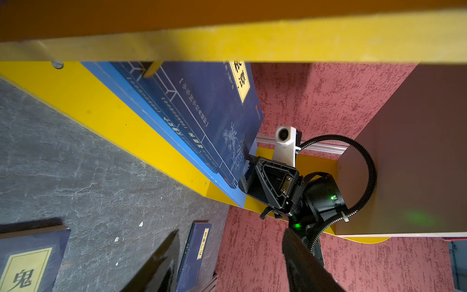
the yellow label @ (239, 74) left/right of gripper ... right
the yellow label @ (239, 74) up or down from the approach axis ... up
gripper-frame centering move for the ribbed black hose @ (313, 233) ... 16.0 cm right, 19.5 cm down
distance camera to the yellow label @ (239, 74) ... 18.4 cm
